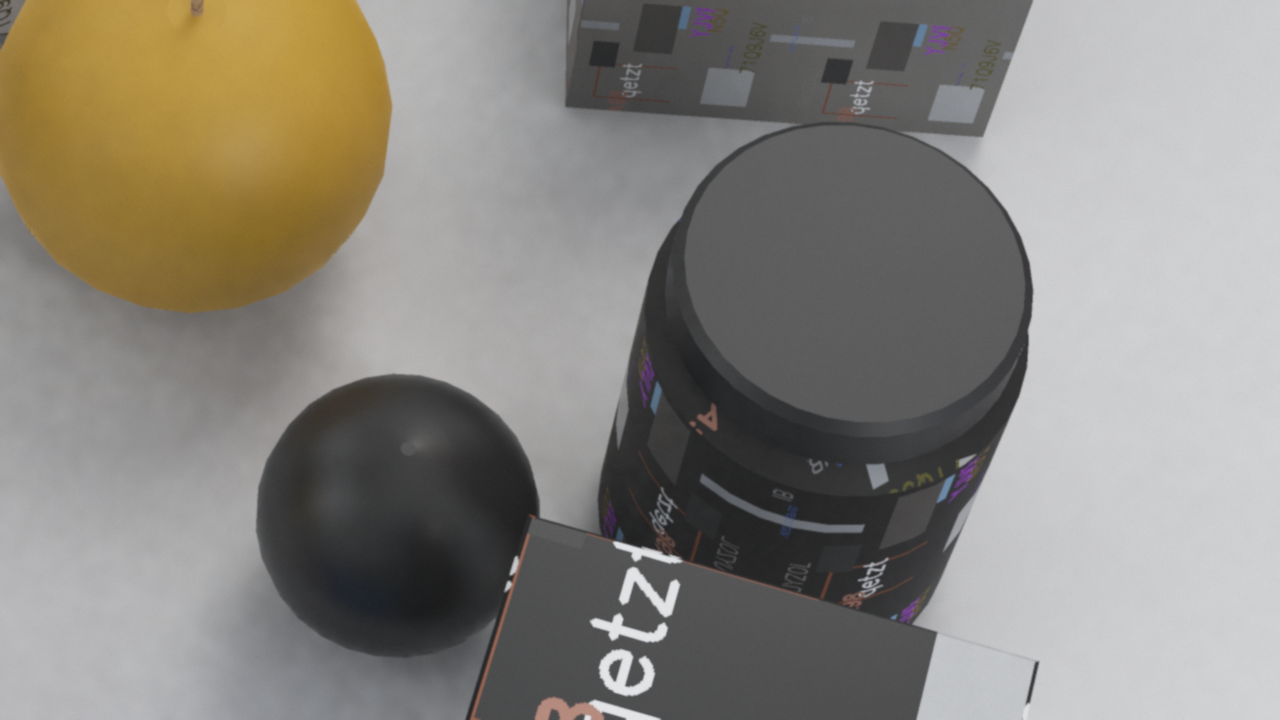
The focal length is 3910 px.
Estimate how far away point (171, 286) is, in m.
0.791
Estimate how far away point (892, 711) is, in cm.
62.6
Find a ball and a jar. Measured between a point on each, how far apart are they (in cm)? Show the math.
Ball: at (395, 514), depth ≈ 75.3 cm
Jar: at (822, 368), depth ≈ 72.1 cm
Gap in the image plane ≈ 8.6 cm
Depth gap = 75.3 - 72.1 = 3.2 cm
Straight-line distance = sqrt(gap in the image plane^2 + depth gap^2) = sqrt(8.6^2 + 3.2^2) = 9.2 cm
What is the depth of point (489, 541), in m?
0.761
